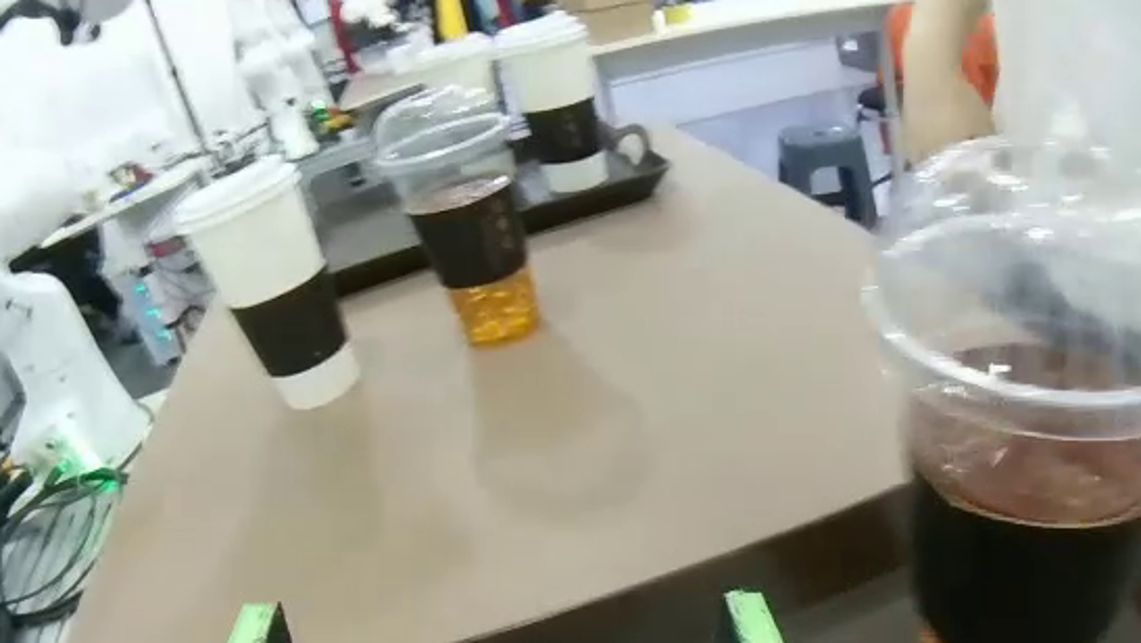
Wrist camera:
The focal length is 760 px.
Across, is the cup located at (245, 222) bigger than 4 centimeters?
A: No
B: Yes
B
What distance is the cup located at (245, 222) from the camera at?
A: 20.1 centimeters
B: 30.0 centimeters
C: 44.8 centimeters
C
